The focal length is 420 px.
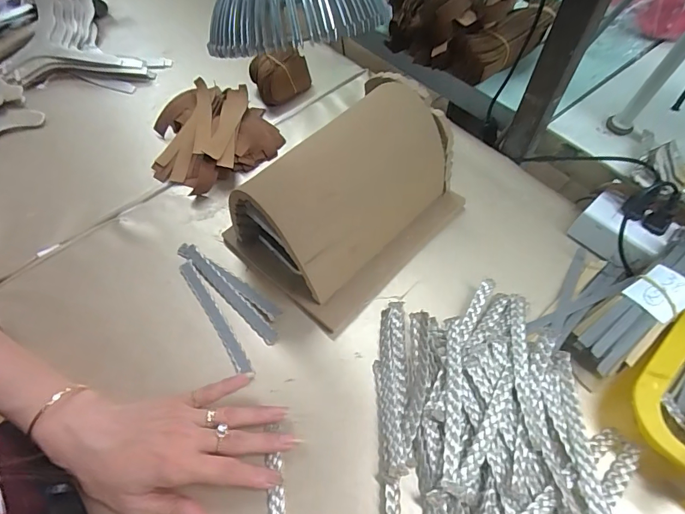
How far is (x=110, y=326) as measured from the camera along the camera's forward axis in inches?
15.64

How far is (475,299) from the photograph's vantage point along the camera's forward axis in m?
0.37

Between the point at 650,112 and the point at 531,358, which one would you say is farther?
the point at 650,112

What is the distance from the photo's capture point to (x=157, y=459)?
0.29m

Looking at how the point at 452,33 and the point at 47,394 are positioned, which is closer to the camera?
the point at 47,394

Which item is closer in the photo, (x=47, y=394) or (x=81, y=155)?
(x=47, y=394)

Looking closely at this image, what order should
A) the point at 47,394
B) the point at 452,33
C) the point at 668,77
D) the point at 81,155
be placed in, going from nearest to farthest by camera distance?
the point at 47,394, the point at 668,77, the point at 452,33, the point at 81,155

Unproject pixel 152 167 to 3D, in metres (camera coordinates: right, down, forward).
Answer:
(-0.223, -0.105, 0.488)

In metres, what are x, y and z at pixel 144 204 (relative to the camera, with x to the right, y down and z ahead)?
(-0.220, -0.058, 0.463)

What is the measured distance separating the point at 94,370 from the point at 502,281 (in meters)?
0.38

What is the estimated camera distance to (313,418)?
341 mm

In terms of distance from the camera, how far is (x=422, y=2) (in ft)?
1.47

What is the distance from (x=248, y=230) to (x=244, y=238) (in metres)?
0.01

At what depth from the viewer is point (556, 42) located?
0.36 m

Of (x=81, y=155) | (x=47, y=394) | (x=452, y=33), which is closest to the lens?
(x=47, y=394)

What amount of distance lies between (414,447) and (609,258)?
0.26m

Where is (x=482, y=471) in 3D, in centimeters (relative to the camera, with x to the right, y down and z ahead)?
(10.6, 16.1, 31.4)

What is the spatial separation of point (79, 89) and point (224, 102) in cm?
24.2

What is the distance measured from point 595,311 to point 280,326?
0.906 ft

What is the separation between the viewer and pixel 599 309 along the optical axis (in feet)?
1.18

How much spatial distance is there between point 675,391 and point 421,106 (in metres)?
0.31

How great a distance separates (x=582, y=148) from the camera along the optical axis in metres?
0.44

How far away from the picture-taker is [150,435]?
30.2cm
